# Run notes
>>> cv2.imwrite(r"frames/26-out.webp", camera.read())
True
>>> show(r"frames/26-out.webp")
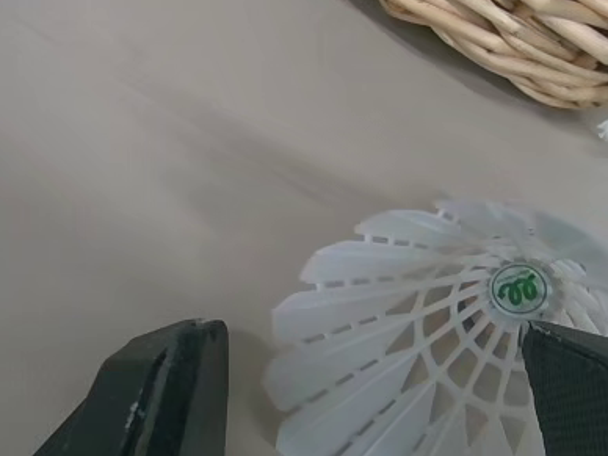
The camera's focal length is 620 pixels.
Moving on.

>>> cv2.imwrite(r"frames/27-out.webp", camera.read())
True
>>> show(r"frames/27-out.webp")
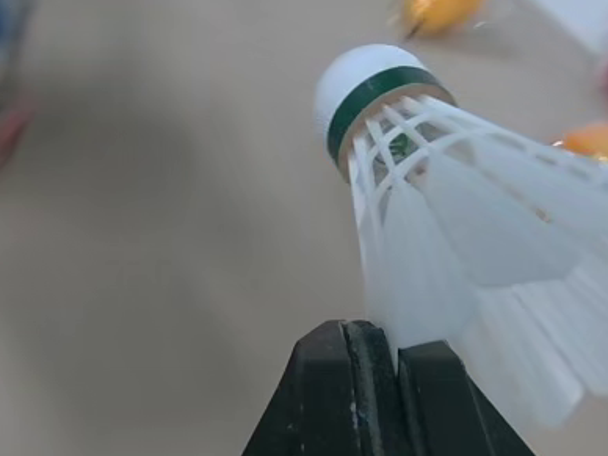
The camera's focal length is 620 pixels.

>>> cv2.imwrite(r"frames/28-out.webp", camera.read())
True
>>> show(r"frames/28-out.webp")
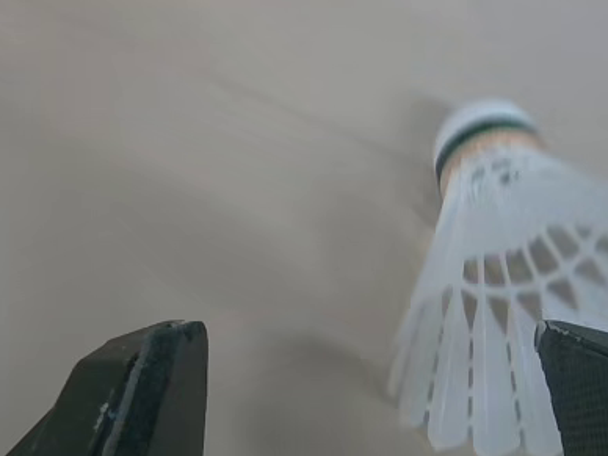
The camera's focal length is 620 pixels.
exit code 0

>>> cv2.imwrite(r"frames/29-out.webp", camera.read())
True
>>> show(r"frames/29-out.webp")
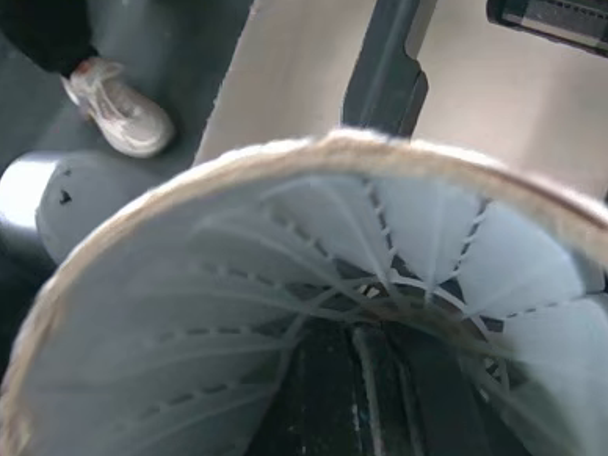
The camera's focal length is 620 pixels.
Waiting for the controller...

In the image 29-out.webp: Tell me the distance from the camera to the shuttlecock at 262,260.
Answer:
Maybe 80 mm.
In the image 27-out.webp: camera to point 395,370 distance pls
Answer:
Looks like 74 mm.
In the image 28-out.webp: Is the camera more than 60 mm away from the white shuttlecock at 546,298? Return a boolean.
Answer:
True
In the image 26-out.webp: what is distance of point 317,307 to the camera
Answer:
Looks like 112 mm.
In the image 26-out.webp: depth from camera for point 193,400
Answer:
73 mm from the camera.
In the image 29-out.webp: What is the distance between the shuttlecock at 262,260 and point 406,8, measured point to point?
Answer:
It comes to 72 mm.
